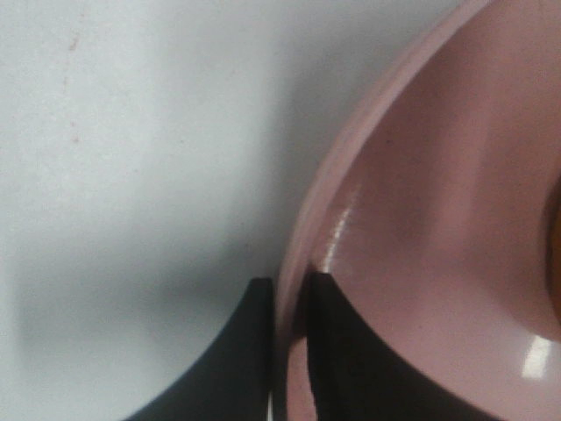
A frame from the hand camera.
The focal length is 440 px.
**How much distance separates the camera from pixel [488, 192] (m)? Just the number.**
0.128

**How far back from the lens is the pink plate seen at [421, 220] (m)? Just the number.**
0.126

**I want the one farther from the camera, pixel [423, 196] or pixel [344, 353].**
pixel [423, 196]

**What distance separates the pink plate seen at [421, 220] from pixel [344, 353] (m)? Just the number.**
0.057

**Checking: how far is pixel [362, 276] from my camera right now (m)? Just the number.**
0.125

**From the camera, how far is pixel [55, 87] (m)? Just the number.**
0.107

